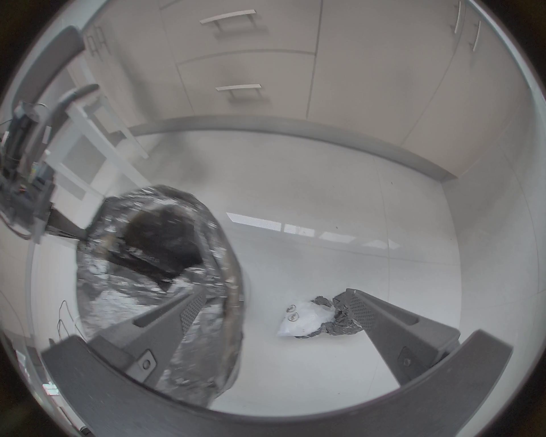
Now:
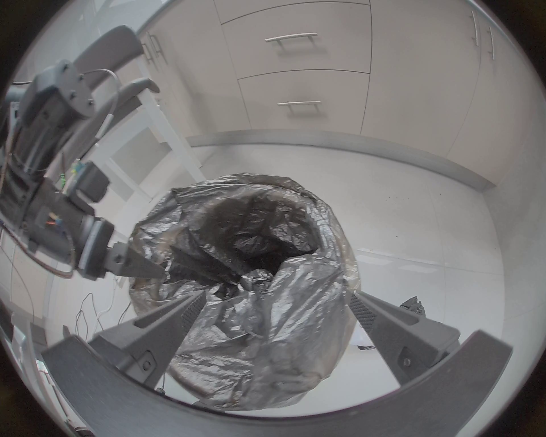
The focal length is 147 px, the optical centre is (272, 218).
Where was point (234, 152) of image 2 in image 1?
[180, 140]
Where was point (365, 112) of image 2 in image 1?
[310, 96]
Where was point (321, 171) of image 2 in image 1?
[264, 158]
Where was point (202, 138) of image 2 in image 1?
[149, 126]
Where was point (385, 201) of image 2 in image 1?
[327, 188]
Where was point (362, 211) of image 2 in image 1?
[301, 199]
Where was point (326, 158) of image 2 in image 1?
[271, 144]
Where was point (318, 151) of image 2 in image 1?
[265, 136]
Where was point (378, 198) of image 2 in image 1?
[320, 185]
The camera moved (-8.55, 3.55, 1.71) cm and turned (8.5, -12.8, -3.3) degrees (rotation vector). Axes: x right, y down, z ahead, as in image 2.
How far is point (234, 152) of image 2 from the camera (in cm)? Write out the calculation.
Same point in image 1: (180, 140)
Lens distortion: too large to triangulate
Estimated depth ≈ 72.5 cm
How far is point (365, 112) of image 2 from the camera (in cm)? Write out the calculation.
Same point in image 1: (310, 96)
Lens distortion: too large to triangulate
Estimated depth ≈ 37.7 cm
